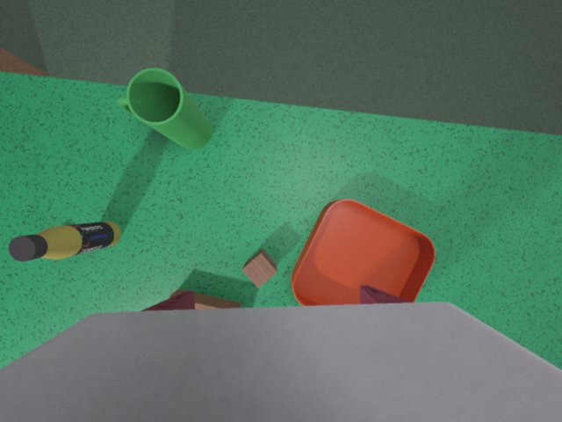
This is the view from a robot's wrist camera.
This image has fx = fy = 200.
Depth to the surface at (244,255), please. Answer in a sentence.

The image puts the surface at (244,255) at a depth of 36.4 centimetres.

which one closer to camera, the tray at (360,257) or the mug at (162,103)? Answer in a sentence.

The tray at (360,257) and the mug at (162,103) differ in depth, and the closer of them is the mug.

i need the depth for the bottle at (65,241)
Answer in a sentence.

From the viewpoint of this photo, the bottle at (65,241) is 26.6 centimetres away.

